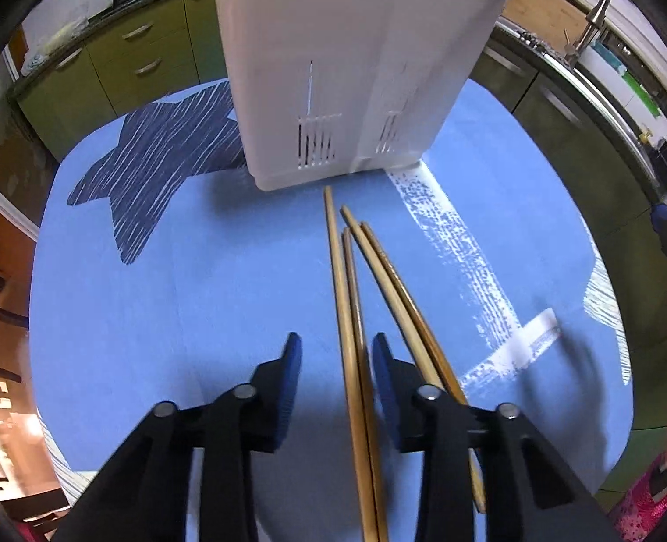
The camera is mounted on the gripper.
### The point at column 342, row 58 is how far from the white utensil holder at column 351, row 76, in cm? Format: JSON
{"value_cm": 1.3}

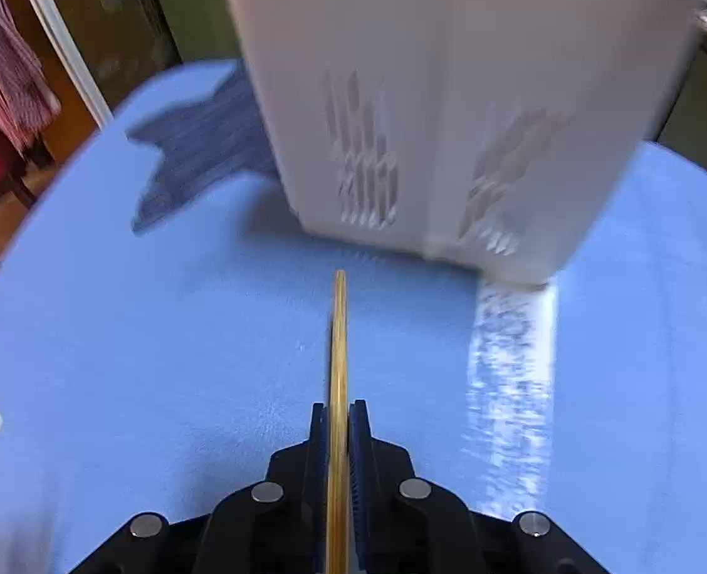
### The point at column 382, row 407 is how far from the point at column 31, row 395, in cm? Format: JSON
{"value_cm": 19.8}

